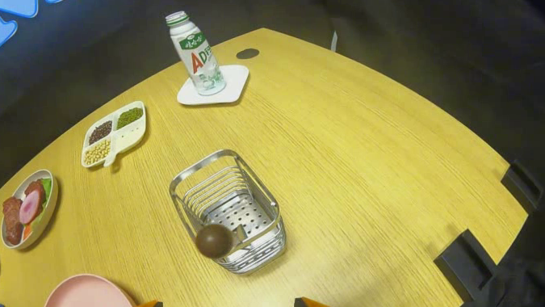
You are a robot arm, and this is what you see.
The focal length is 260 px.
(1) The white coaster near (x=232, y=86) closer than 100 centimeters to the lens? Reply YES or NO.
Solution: YES
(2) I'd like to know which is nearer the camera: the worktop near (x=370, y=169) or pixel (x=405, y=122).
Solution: the worktop near (x=370, y=169)
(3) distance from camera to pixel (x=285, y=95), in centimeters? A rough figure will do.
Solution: 46 centimeters
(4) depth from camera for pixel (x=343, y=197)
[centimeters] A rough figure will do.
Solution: 31 centimeters
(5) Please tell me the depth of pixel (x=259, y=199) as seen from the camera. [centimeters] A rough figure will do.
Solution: 28 centimeters
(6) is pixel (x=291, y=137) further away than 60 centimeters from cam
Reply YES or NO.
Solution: NO
